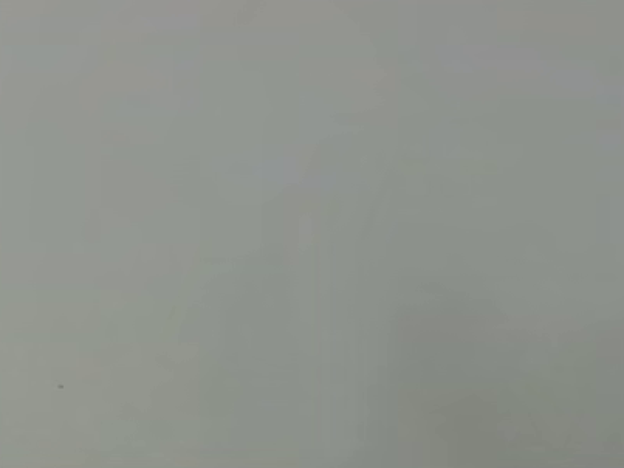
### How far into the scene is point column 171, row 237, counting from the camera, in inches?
10.5

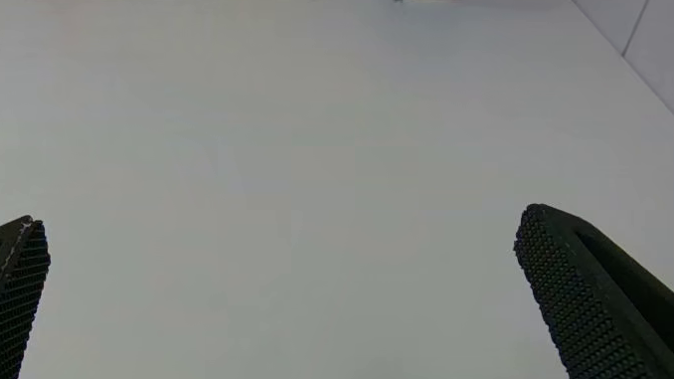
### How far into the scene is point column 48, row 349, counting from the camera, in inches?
9.4

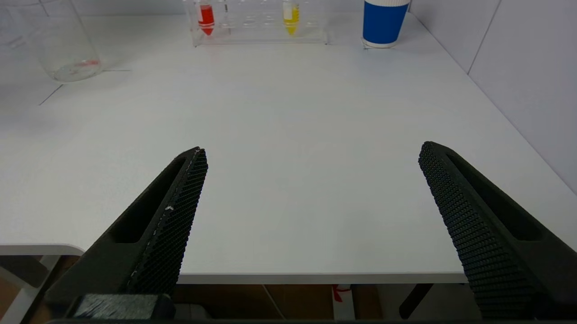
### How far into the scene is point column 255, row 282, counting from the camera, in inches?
8.7

